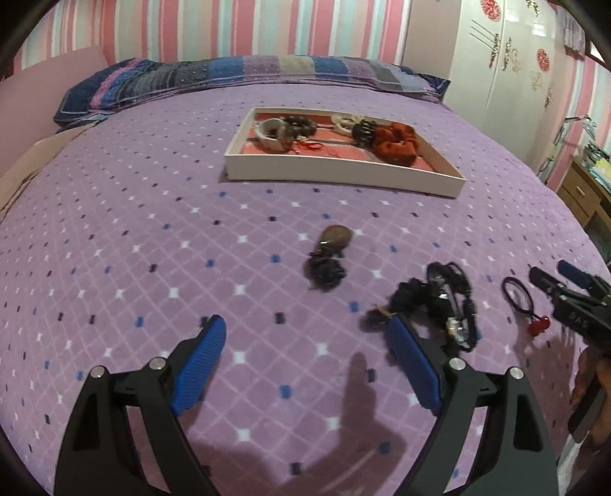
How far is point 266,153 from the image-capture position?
0.33 metres

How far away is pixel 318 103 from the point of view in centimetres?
58.0

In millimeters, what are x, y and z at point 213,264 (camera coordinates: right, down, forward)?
(-75, 11, 180)

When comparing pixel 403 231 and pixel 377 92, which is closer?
pixel 403 231

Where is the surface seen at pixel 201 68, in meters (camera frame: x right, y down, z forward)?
(-0.480, -0.838, 0.762)

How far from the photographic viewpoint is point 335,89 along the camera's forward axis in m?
0.82

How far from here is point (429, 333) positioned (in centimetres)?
15.1

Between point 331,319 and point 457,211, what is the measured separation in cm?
24.5

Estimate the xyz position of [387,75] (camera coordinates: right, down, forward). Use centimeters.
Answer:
(44.2, -95.4, 96.6)

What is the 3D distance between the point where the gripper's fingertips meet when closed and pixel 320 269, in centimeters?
4.6

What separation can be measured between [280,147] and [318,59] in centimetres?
95.8

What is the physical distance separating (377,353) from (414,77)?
1.57 m

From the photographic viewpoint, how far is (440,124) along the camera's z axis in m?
0.61

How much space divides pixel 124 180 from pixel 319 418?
387 millimetres

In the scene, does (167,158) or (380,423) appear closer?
(380,423)

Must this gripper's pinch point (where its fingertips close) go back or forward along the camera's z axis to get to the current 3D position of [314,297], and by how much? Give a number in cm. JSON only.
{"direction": "forward", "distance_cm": 3.8}

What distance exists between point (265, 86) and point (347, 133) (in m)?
0.66

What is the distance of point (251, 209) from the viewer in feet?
0.77

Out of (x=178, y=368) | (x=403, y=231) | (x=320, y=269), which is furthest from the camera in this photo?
(x=403, y=231)

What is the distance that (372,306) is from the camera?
6.50 inches

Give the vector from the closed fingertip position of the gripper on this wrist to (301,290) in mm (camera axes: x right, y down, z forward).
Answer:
(-3, -5, 41)

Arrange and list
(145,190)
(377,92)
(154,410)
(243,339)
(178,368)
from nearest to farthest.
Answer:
1. (154,410)
2. (178,368)
3. (243,339)
4. (145,190)
5. (377,92)

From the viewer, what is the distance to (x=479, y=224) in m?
0.26

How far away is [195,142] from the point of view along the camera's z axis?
1.174ft

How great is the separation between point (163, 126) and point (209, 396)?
587 millimetres

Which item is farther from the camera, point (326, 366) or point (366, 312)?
point (366, 312)

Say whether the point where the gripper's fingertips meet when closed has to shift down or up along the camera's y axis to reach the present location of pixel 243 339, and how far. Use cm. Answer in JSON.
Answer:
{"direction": "down", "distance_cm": 2.3}
